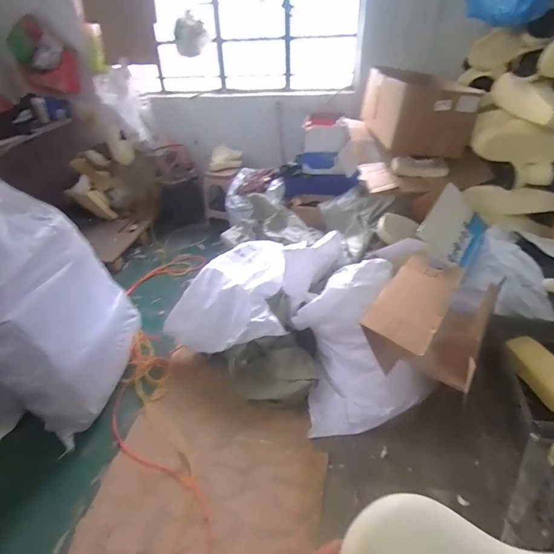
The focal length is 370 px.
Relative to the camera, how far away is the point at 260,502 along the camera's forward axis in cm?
130.1

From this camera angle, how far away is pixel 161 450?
4.897 feet

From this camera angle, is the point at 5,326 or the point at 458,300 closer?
the point at 5,326

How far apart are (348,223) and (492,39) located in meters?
1.178

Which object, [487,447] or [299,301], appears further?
[299,301]

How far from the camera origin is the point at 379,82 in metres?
2.231

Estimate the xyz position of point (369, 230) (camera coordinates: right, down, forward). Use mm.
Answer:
(496, -250, 1977)

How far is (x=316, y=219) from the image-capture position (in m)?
2.400

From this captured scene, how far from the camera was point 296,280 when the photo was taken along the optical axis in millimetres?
1752

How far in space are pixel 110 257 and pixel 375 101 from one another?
6.682 ft

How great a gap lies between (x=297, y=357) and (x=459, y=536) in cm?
134.8

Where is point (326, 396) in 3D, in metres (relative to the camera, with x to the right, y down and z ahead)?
(0.215, 0.515, 1.595)

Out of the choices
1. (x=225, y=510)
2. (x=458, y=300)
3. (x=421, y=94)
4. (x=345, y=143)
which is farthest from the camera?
(x=345, y=143)

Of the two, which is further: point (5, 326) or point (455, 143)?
point (455, 143)

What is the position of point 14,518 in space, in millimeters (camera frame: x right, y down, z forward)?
(-924, 851, 1304)

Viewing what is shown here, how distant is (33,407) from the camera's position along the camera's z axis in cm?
153.4

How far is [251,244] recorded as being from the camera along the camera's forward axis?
80.74 inches

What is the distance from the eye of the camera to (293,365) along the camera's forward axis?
5.293 feet

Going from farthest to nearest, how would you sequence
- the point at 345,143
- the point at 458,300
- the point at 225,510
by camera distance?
the point at 345,143
the point at 458,300
the point at 225,510

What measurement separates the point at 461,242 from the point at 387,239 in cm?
34.0

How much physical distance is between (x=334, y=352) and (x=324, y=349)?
5.2 cm

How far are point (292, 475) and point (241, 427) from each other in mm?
272

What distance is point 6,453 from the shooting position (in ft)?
4.839
